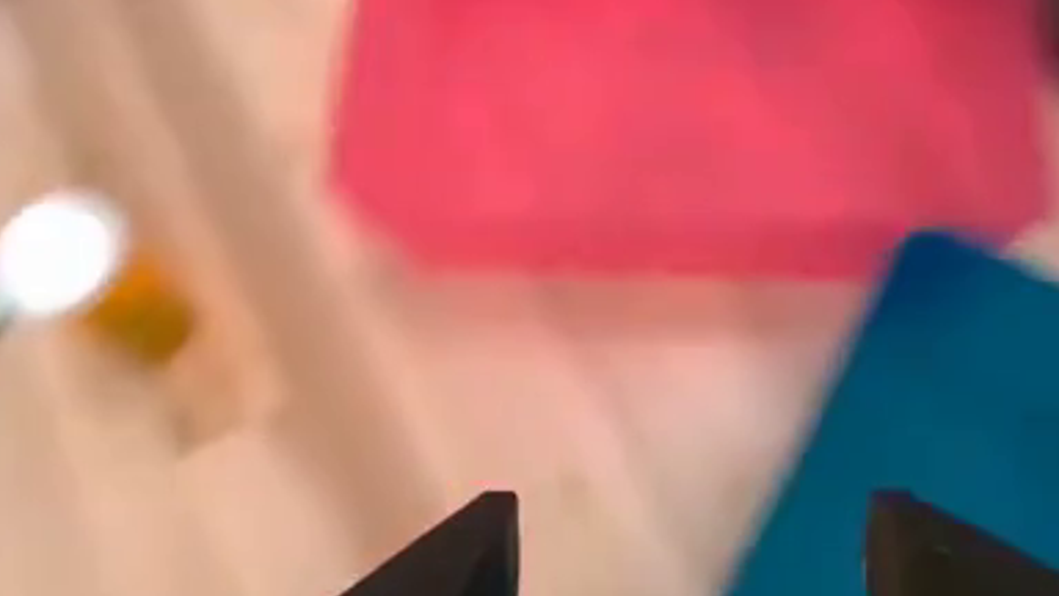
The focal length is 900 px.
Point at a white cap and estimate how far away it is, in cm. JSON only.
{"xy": [62, 238], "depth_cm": 30.1}
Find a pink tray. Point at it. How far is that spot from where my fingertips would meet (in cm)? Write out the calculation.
Where the fingertips would meet: at (667, 515), depth ≈ 10.9 cm
Pink tray: at (699, 59), depth ≈ 40.0 cm
Ahead = object depth − fingertip depth = 40.0 − 10.9 = 29.1 cm
Right of the fingertips ≈ 4.3 cm
Down from the fingertips ≈ -15.5 cm
Straight-line distance = √(ahead² + right² + down²) = √(29.1² + 4.3² + (-15.5)²) = 33.2 cm
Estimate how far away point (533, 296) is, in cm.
36.6
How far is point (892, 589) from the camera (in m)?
0.091
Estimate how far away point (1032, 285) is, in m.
0.315
